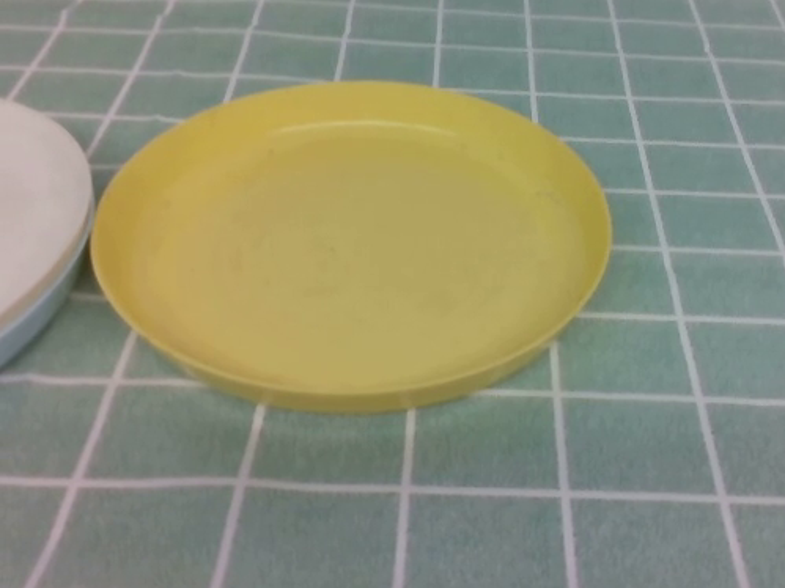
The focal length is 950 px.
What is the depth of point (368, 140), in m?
0.44
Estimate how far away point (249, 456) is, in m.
0.30
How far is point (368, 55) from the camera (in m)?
0.50
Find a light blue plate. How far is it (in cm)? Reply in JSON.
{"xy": [29, 329], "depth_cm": 33.2}
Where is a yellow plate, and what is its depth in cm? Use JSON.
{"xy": [350, 242], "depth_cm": 38.3}
